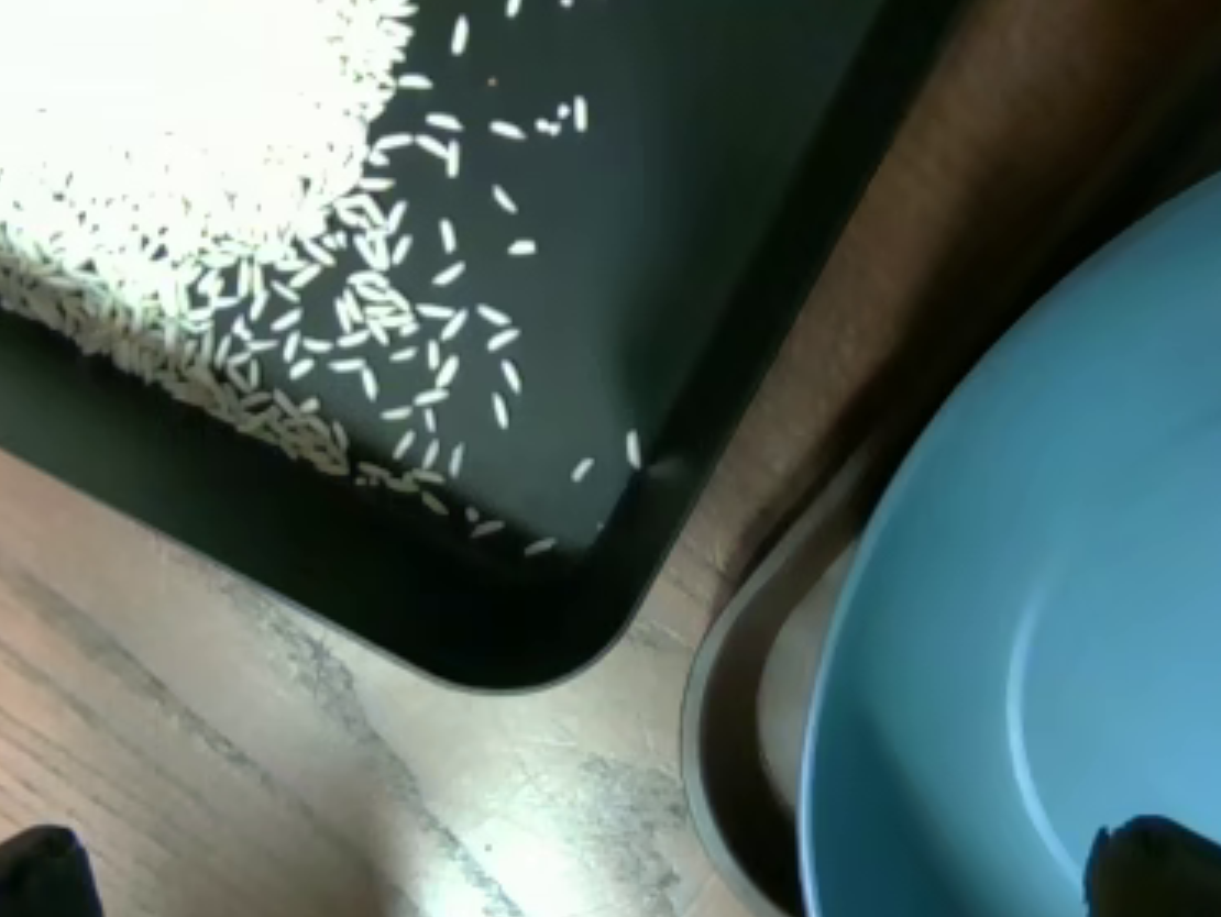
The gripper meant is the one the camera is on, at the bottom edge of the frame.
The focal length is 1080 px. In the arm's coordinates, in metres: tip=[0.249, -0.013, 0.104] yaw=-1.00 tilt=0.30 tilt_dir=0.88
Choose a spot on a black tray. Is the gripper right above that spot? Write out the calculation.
Black tray: at (750, 54)
Spot straight below the gripper: (625, 626)
Gap right in the picture ≈ 0.019 m
Gap up in the picture ≈ 0.094 m
Picture right, in the arm's axes = (cos(yaw), sin(yaw)) = (cos(-1.00), sin(-1.00)) = (0.540, -0.841)
Picture up, in the arm's axes = (-sin(yaw), cos(yaw)) = (0.841, 0.540)
Move = gap right × picture right + gap up × picture up = 0.019 × (0.540, -0.841) + 0.094 × (0.841, 0.540) = (0.089, 0.035) m
Goal = tip + move = (0.249, -0.013) + (0.089, 0.035) = (0.338, 0.022) m
Distance to move = √(0.089² + 0.035²) = 0.096 m
Lined up (within 0.02 m)? 0.096 ≥ 0.02, so no
